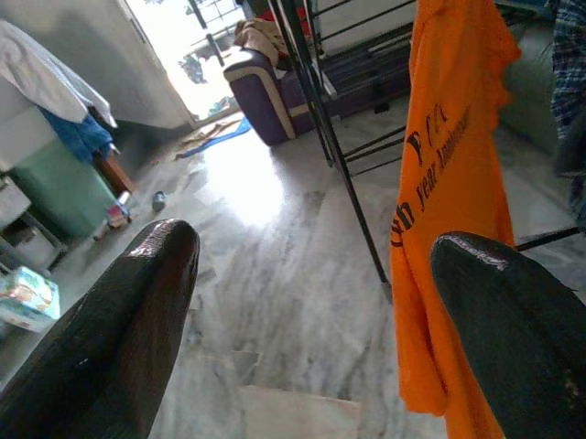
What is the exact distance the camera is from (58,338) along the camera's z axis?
0.187 feet

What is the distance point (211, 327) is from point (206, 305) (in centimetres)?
10.4

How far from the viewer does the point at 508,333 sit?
0.222 feet

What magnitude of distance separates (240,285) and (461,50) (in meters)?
1.005

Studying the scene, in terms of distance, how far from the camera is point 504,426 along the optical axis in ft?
0.239

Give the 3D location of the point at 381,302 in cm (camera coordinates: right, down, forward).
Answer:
(22.0, 22.2, 95.3)

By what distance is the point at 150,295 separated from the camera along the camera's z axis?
2.65 inches

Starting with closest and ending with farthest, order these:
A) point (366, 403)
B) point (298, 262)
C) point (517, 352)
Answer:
point (517, 352)
point (366, 403)
point (298, 262)

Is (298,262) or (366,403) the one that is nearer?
(366,403)

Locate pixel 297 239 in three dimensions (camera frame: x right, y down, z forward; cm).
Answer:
(0.4, 7.8, 127.2)

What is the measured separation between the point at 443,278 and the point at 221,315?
1.106 metres

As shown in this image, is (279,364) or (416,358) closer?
(416,358)

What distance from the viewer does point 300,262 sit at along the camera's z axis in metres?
1.178

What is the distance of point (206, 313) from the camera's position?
1.161 metres

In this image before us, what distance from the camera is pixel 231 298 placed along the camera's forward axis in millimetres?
1169

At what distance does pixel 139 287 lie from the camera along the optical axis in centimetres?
6.6

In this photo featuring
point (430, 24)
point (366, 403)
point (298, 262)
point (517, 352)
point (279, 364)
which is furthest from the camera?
point (298, 262)

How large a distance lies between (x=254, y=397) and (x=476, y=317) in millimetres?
915

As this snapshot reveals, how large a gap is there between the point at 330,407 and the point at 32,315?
122.2 centimetres

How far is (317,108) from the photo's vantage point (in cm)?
83.7

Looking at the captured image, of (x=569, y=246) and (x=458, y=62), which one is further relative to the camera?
(x=569, y=246)

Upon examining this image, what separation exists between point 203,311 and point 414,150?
101.3cm

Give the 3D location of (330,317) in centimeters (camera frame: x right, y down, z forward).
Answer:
(9.2, 26.8, 97.3)
